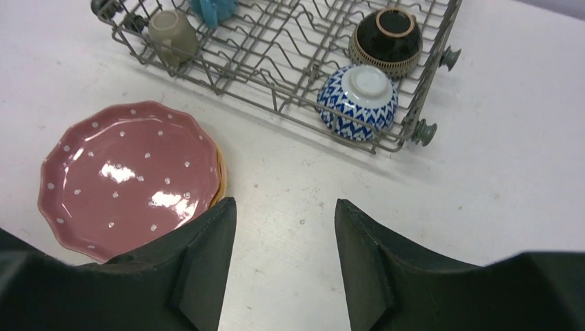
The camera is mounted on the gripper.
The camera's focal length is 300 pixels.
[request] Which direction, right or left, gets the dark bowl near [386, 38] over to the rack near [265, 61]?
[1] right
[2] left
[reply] 2
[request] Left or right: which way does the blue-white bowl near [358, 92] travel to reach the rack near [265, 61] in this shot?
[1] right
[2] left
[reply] 2
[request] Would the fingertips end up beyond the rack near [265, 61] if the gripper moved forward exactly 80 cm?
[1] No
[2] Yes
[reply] 2
